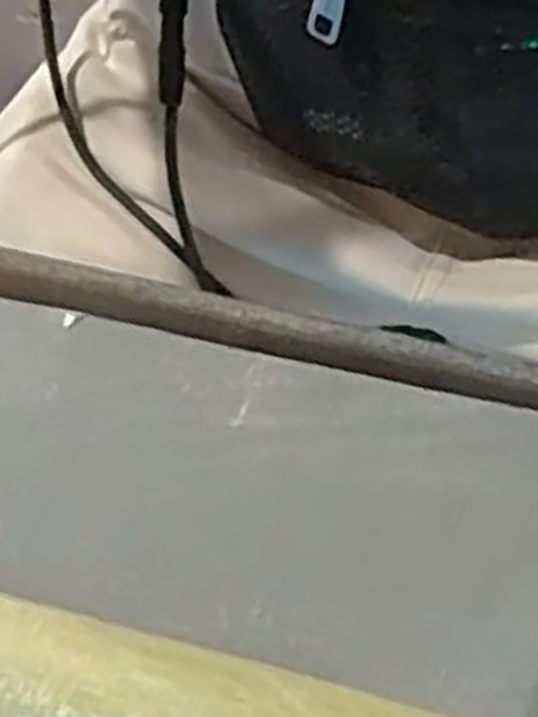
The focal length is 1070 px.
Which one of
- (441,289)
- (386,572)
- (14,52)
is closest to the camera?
(386,572)

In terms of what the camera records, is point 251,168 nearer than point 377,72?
No

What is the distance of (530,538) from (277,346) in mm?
52

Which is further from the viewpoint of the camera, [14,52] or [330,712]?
[14,52]

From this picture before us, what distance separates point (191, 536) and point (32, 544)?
0.03 m

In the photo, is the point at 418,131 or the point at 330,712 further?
the point at 418,131

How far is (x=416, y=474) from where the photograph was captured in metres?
0.17

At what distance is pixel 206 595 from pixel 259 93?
0.945ft

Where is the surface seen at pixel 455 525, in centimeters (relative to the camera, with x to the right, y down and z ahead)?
(3.0, 2.6, 17.2)

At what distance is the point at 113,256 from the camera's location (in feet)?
1.49

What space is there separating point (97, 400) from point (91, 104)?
0.34 m

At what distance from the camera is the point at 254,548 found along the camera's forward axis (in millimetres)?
172

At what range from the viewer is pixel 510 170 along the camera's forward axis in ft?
1.26

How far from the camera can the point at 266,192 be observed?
45.0 centimetres

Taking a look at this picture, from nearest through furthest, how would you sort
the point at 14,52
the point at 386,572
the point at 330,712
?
the point at 330,712, the point at 386,572, the point at 14,52

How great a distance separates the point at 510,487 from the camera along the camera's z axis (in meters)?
0.17

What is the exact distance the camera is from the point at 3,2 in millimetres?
1154

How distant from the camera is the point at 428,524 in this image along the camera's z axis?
0.565 ft

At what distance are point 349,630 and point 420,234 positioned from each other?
1.012ft

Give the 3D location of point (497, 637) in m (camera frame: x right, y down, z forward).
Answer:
(0.035, 0.042, 0.167)

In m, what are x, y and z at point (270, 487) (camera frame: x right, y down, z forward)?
(0.000, 0.020, 0.175)

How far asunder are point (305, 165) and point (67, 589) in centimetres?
31.0

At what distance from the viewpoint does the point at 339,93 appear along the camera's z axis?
386 millimetres
